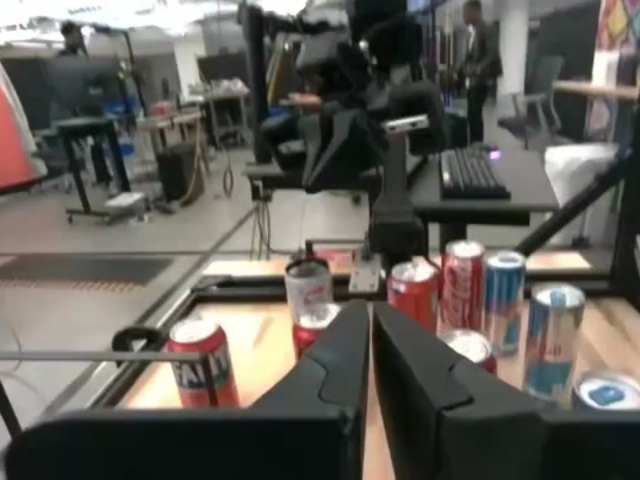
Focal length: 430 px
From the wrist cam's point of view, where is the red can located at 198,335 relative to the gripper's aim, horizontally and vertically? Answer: 15.6 cm left / 19.9 cm down
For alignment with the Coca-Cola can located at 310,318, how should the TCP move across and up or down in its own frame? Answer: 3.4 cm left / 18.8 cm down
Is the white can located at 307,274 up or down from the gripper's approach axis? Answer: down
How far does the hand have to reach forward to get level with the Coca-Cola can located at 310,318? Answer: 33.2 cm
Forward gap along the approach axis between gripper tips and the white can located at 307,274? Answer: 38.0 cm
